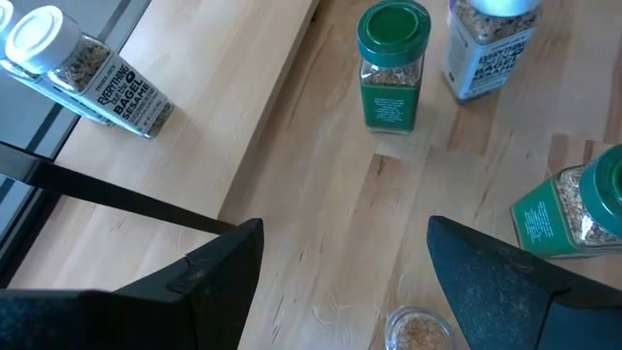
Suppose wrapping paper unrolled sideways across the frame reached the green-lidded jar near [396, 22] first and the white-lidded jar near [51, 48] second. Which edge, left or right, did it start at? right
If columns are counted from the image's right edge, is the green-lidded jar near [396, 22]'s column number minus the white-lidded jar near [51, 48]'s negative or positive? negative
